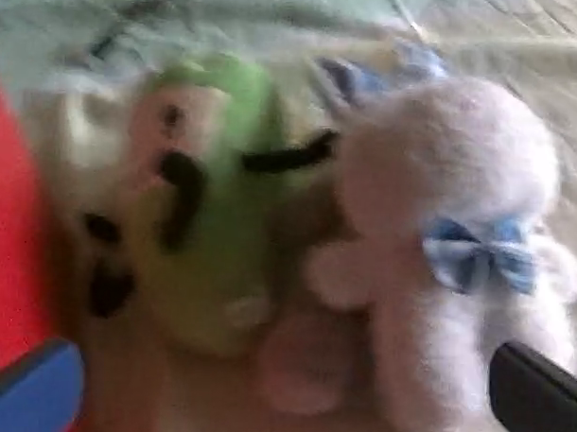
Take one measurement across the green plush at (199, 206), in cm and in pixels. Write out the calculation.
Real size ~ 11.5 cm
Opposite edges: (159, 325), (250, 62)
Size in pixels = sqrt((250 - 159)**2 + (325 - 62)**2) = 278 px
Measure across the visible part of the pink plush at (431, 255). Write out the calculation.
Real size ~ 8.8 cm
Opposite edges: (338, 310), (558, 182)
Size in pixels = sqrt((558 - 338)**2 + (310 - 182)**2) = 255 px
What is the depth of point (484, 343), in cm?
21.7
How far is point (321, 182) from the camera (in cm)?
29.4
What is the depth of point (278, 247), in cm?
27.9
